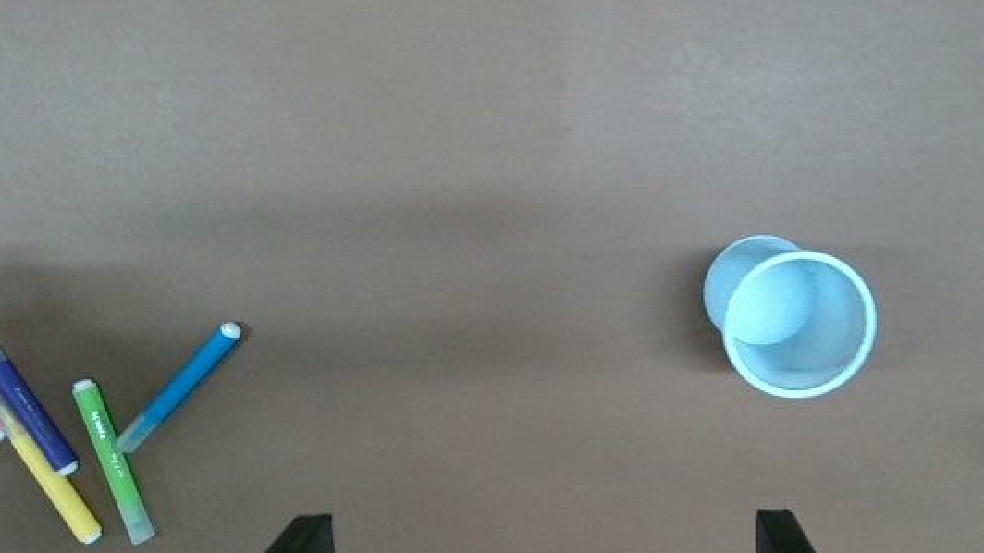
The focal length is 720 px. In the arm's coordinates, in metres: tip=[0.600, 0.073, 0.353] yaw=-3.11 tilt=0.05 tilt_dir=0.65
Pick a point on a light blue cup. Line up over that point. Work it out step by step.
Light blue cup: at (794, 313)
Spot straight below the gripper: (595, 275)
Gap right in the picture: about 0.142 m
Gap up in the picture: about -0.028 m
Picture right, in the arm's axes = (cos(yaw), sin(yaw)) = (cos(-3.11), sin(-3.11)) = (-1.000, -0.032)
Picture up, in the arm's axes = (-sin(yaw), cos(yaw)) = (0.032, -1.000)
Move = gap right * picture right + gap up * picture up = 0.142 * (-1.000, -0.032) + (-0.028) * (0.032, -1.000) = (-0.143, 0.023) m
Target = tip + move = (0.600, 0.073) + (-0.143, 0.023) = (0.457, 0.096) m
Length of the move = sqrt((-0.143)^2 + 0.023^2) = 0.145 m
Lined up to begin with (within 0.02 m)? 0.145 >= 0.02, so no
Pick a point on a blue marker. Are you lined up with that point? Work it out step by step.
Blue marker: at (226, 337)
Spot straight below the gripper: (595, 275)
Gap right in the picture: about -0.270 m
Gap up in the picture: about -0.041 m
Picture right, in the arm's axes = (cos(yaw), sin(yaw)) = (cos(-3.11), sin(-3.11)) = (-1.000, -0.032)
Picture up, in the arm's axes = (-sin(yaw), cos(yaw)) = (0.032, -1.000)
Move = gap right * picture right + gap up * picture up = -0.270 * (-1.000, -0.032) + (-0.041) * (0.032, -1.000) = (0.269, 0.050) m
Target = tip + move = (0.600, 0.073) + (0.269, 0.050) = (0.869, 0.123) m
Length of the move = sqrt(0.269^2 + 0.050^2) = 0.274 m
Lined up (within 0.02 m)? 0.274 >= 0.02, so no
